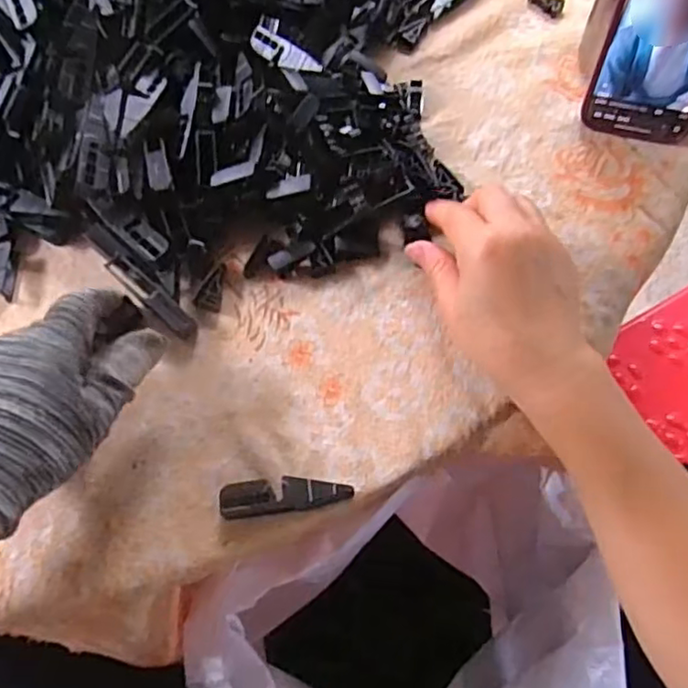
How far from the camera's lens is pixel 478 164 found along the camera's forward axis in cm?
41.6

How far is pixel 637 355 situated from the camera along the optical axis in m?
0.679

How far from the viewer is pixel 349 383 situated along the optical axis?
0.354m

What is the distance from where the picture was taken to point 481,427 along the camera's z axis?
343 millimetres

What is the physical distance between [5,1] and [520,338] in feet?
1.222

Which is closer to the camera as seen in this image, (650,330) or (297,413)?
(297,413)

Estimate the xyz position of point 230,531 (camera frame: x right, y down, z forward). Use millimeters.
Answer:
(-56, 93, 322)

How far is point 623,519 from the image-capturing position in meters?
0.309

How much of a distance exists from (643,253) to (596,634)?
26.2 centimetres

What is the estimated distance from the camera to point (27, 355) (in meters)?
0.292

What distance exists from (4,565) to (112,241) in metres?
0.182

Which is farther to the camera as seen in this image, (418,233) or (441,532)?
(441,532)

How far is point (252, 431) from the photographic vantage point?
1.137 ft

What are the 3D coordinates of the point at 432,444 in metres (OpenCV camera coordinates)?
(0.048, 0.054, 0.338)

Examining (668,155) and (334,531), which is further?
(334,531)

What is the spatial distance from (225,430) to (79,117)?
21.4 centimetres

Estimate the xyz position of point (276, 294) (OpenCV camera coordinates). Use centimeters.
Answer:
(-4.0, -3.1, 38.0)

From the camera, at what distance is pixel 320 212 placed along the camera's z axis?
378 millimetres

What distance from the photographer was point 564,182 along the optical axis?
0.406 m

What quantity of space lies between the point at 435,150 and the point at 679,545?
279 millimetres

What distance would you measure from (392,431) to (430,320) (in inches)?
2.81

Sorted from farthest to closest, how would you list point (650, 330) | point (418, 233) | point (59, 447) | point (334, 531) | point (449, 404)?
point (650, 330) > point (334, 531) > point (418, 233) > point (449, 404) > point (59, 447)

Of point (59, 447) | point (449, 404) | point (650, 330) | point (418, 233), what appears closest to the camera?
point (59, 447)
